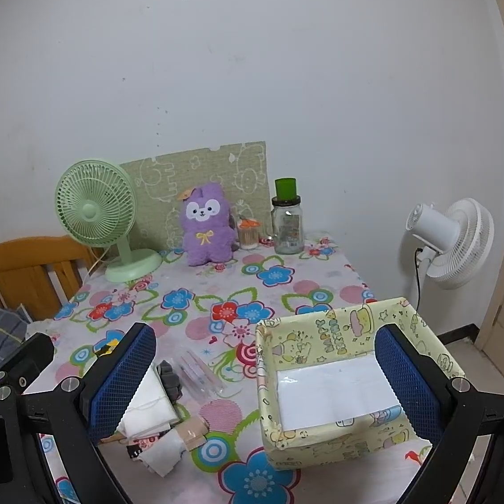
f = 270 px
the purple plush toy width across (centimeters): 12.3
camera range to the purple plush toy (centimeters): 67.2
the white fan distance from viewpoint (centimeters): 64.3
